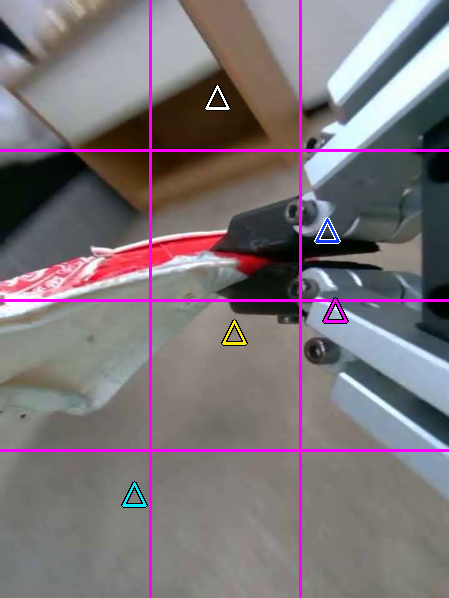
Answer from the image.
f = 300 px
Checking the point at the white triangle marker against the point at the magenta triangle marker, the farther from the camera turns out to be the point at the white triangle marker.
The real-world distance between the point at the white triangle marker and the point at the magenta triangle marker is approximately 1022 mm.
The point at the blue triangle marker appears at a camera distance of 90 mm.
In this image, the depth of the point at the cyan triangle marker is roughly 359 mm.
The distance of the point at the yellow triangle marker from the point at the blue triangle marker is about 381 mm.
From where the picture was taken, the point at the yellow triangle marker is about 464 mm away.
